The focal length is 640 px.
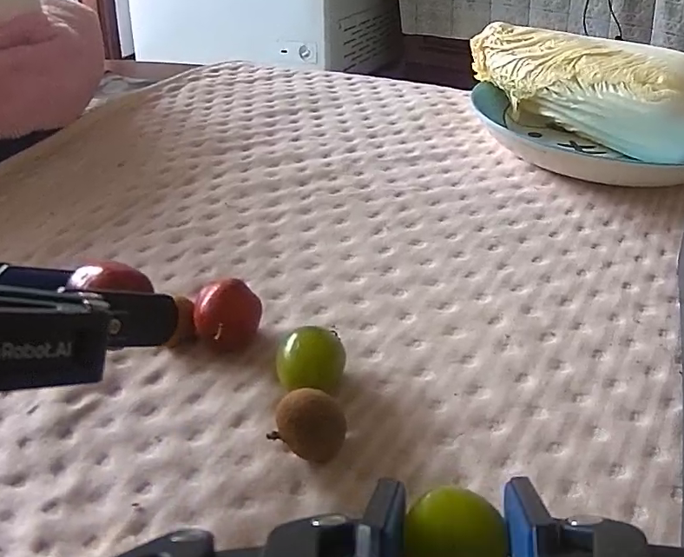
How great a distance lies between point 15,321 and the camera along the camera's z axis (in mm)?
139

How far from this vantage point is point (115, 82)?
67.5 cm

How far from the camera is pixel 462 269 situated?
0.330 meters

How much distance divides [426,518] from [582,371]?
171mm

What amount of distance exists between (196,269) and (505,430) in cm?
19.1

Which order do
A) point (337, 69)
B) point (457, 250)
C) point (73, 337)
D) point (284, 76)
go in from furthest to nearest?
point (337, 69) > point (284, 76) > point (457, 250) > point (73, 337)

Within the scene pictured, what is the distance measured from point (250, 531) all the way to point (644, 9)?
170.9 cm

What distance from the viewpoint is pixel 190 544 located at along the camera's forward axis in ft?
0.268

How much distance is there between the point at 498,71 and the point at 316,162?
0.159 m

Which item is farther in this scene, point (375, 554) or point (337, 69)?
point (337, 69)

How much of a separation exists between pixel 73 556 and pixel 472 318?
7.96 inches

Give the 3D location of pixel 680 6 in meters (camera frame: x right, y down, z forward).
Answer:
(0.848, -0.738, 1.409)

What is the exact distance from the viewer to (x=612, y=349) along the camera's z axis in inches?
10.64

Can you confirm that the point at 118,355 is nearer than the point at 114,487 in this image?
No

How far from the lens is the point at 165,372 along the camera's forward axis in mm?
280

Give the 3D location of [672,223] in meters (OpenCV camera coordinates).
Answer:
(0.203, -0.037, 0.361)

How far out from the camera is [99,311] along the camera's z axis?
0.164m

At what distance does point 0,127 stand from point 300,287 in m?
0.328

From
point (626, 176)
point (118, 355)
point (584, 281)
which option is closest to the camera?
point (118, 355)

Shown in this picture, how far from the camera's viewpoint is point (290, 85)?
60.6 centimetres

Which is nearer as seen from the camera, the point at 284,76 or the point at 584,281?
the point at 584,281

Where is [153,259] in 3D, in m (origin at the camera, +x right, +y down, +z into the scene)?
(-0.109, -0.012, 0.359)

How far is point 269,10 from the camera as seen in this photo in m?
1.850
